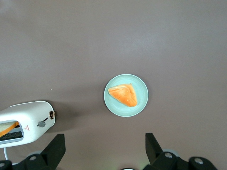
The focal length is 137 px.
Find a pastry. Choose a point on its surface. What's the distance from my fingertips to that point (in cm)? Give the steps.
Where the fingertips would meet: pixel (106, 132), depth: about 15.5 cm
Pastry: pixel (124, 95), depth: about 59.3 cm
Ahead = object depth - fingertip depth = 59.3 - 15.5 = 43.8 cm
Right of the fingertips: about 5.0 cm
Down from the fingertips: about -0.9 cm
Distance = sqrt(ahead^2 + right^2 + down^2) = sqrt(43.8^2 + 5.0^2 + (-0.9)^2) = 44.1 cm
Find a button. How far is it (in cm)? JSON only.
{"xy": [41, 124], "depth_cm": 51.6}
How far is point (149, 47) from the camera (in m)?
0.603
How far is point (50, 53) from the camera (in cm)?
61.5
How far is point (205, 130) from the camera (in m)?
0.664
